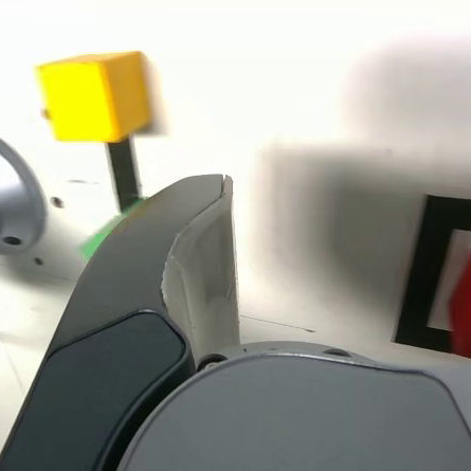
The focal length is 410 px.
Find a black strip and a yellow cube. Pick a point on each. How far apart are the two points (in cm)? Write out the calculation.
Black strip: pixel (126, 185), depth ≈ 27.5 cm
Yellow cube: pixel (95, 94), depth ≈ 20.2 cm
Difference in the image plane ≈ 3.9 cm
Depth difference = 27.5 - 20.2 = 7.3 cm
Straight-line distance = sqrt(difference in the image plane^2 + depth difference^2) = sqrt(3.9^2 + 7.3^2) = 8.3 cm
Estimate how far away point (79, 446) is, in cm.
5.6
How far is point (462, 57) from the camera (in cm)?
18.1
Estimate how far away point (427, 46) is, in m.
0.183
